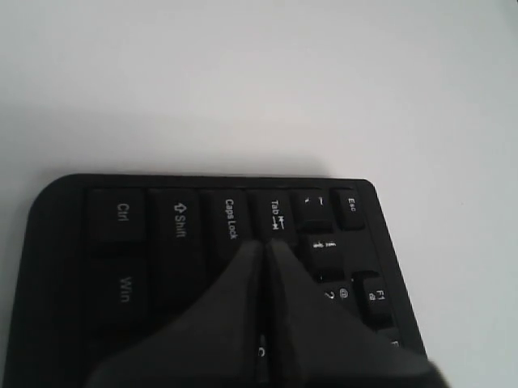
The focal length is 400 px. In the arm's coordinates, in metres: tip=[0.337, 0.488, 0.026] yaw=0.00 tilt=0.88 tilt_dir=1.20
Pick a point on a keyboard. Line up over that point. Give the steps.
Keyboard: at (121, 212)
Where the gripper would land: (220, 305)
Gap right in the image ~ -0.042 m
Gap up in the image ~ 0.024 m
Image right, in the arm's axes = (cos(yaw), sin(yaw)) = (cos(0.00), sin(0.00)) = (1.000, 0.000)
Image up, in the arm's axes = (-sin(yaw), cos(yaw)) = (0.000, 1.000)
Move = gap right * image right + gap up * image up = -0.042 * (1.000, 0.000) + 0.024 * (0.000, 1.000) = (-0.042, 0.024) m
New position = tip + move = (0.337, 0.488) + (-0.042, 0.024) = (0.295, 0.512) m
Distance to move = sqrt((-0.042)**2 + 0.024**2) = 0.048 m
Lined up to begin with (within 0.02 m)? 0.048 >= 0.02, so no
